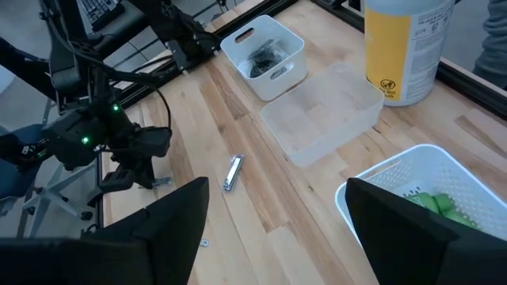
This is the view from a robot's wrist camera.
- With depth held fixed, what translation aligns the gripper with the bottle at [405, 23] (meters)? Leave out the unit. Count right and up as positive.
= [0.186, 0.087]
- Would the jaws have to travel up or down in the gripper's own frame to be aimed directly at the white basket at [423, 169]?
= down
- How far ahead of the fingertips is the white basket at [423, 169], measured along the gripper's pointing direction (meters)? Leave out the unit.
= 0.225
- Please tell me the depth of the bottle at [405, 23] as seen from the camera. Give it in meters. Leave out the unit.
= 0.326
